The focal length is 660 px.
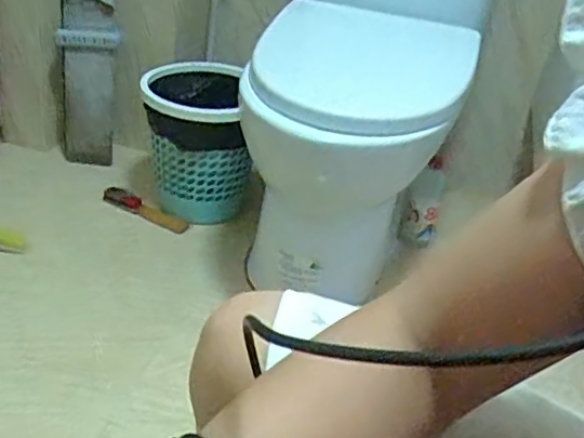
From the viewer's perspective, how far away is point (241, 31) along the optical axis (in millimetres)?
1552

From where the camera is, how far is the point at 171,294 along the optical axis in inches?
43.89

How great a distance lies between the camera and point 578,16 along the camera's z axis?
0.970 ft

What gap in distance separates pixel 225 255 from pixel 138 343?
263mm

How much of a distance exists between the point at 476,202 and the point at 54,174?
89.4 cm

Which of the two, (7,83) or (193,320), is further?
(7,83)

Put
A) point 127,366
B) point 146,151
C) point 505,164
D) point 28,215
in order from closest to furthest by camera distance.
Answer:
point 127,366 < point 28,215 < point 505,164 < point 146,151

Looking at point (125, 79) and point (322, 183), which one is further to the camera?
point (125, 79)

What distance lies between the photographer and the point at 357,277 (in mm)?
1159

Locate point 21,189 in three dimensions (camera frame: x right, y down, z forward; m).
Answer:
(-0.571, -0.062, 1.329)

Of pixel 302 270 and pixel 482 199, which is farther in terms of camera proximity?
pixel 482 199

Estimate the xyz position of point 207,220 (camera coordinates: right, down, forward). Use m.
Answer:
(-0.173, 0.002, 1.322)

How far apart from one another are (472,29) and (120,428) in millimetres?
918

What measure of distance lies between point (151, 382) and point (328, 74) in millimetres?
606

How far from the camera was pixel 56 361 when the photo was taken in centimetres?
96.7

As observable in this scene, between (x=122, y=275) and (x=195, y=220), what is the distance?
0.779 feet

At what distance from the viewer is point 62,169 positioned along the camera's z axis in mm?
1413

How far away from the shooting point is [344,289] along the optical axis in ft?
3.803

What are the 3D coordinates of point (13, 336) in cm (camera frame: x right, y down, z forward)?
(-44.0, 18.7, 99.3)

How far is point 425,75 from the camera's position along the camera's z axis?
1.241 metres

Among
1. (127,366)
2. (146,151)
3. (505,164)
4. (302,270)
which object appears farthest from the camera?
(146,151)

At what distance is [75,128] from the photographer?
1.391m

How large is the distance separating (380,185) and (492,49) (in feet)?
1.384
